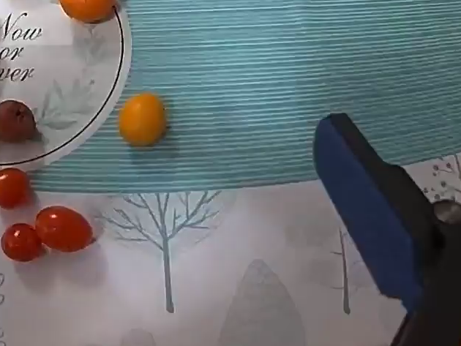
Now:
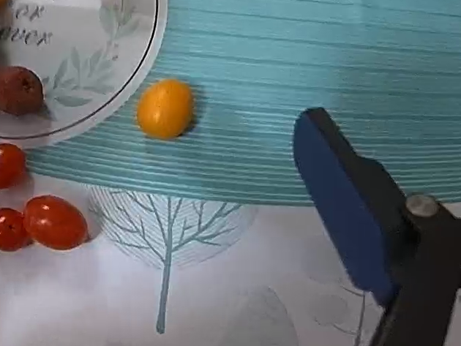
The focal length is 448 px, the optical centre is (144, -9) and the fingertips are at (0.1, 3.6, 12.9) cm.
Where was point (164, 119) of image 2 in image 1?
[142, 127]
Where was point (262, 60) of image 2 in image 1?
[220, 66]
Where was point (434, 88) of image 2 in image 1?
[378, 69]
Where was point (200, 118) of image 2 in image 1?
[173, 122]
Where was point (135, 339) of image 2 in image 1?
[150, 322]
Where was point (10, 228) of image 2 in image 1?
[25, 240]
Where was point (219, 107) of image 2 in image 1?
[188, 111]
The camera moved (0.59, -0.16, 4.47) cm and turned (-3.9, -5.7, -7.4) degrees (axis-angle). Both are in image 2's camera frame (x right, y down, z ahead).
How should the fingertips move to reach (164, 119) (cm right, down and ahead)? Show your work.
Same point in image 1: (142, 127)
Lens distortion: small
Without the rotation = (142, 127) rotated by (3.9, 5.7, 7.4) degrees = (171, 96)
Parallax in y = 96 - 119 = -23 px
Pixels from centre = 96 - (-9) = 105 px
Depth = (focal length * move down - pixels from centre * move ahead) / parallax = (448 * (-0.16) - 105 * 4.47) / (-23) = (-71.68 - 469.35) / (-23) = -541.03 / (-23) = 23.5 cm
Right of the camera ≈ 1.1 cm
Down from the camera ≈ 6.9 cm
Offset = (right, down, depth) - fingertips = (1.1, 6.9, 23.5) - (0.1, 3.6, 12.9) = (1.0, 3.3, 10.6) cm
Would the fingertips close on that exact spot? no
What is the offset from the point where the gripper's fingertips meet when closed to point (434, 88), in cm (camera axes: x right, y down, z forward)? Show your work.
Same point in image 1: (378, 69)
Lens distortion: too large to triangulate
Depth ≈ 25.9 cm
Right of the camera ≈ 20.2 cm
Down from the camera ≈ 6.8 cm
Offset = (right, down, depth) - fingertips = (20.2, 6.8, 25.9) - (0.1, 3.6, 12.9) = (20.1, 3.2, 13.0) cm
Would the fingertips close on that exact spot? no
